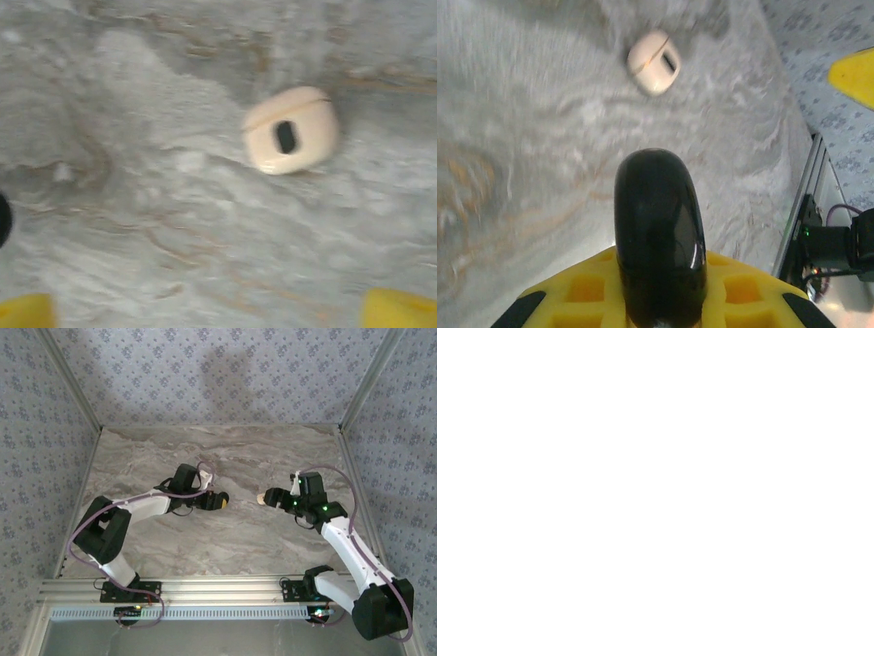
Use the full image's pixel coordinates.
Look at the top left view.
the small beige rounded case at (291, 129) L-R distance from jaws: 5 cm right
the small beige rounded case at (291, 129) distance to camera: 21 cm
